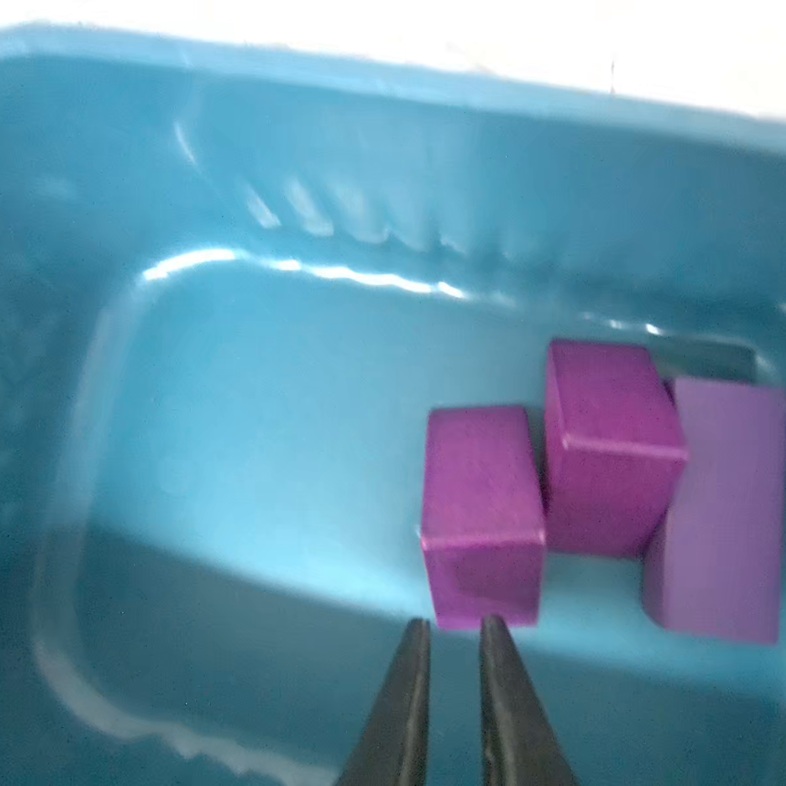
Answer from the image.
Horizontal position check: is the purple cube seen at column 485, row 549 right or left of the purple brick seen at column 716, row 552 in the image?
left
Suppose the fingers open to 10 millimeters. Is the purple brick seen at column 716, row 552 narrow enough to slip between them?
no
